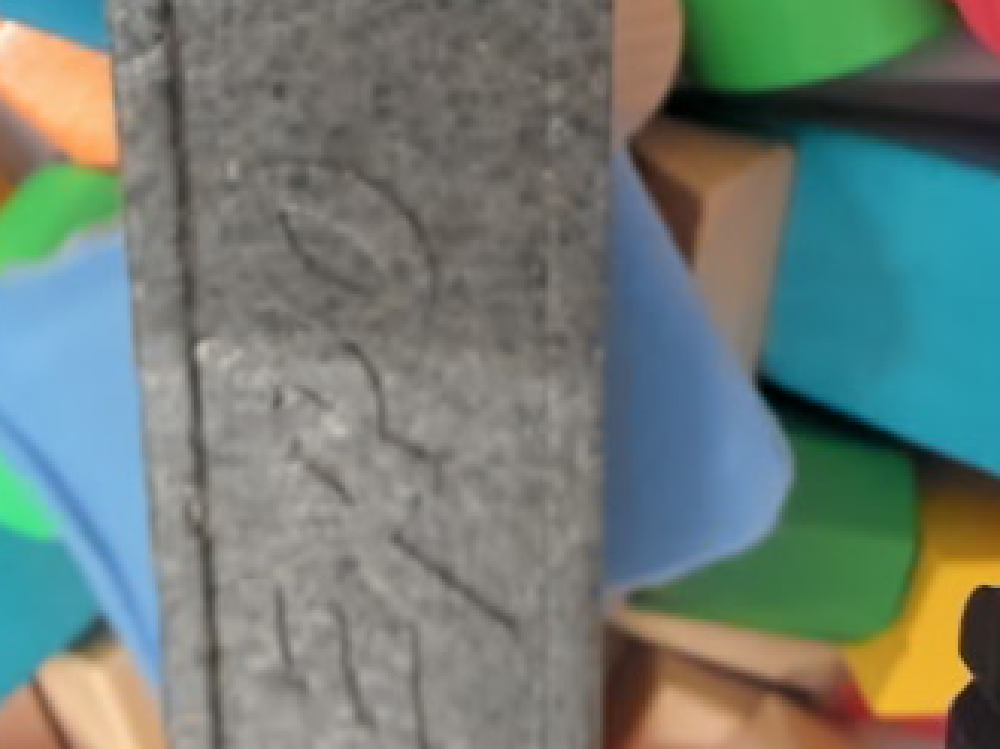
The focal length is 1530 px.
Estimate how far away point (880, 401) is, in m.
0.244
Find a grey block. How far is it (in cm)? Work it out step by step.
Pixel: (365, 71)
Opposite edges: (146, 407), (601, 407)
Span in pixels = 601 - 146 = 455 px
Actual span ≈ 4.9 cm
Distance from the camera = focal length × actual span / span in pixels = 1530 × 4.9 / 455 = 16.5 cm
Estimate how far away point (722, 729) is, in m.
0.276
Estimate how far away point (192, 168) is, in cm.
15.9
